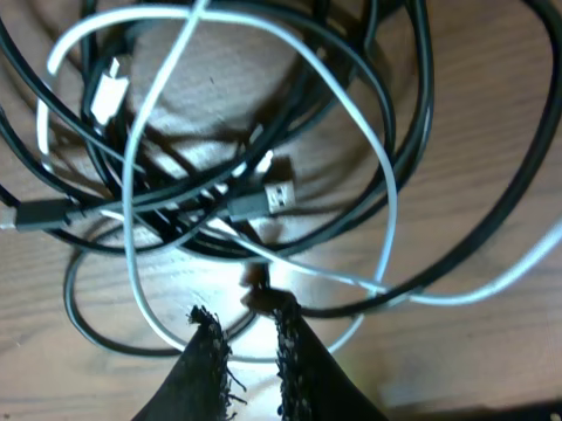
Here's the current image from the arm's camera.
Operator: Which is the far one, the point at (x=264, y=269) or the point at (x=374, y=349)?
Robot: Looks like the point at (x=374, y=349).
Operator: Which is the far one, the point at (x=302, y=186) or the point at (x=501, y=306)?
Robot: Looks like the point at (x=501, y=306).
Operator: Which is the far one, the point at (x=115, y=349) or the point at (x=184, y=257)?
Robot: Looks like the point at (x=115, y=349).
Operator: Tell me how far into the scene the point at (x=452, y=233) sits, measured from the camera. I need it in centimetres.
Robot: 20.9cm or so.
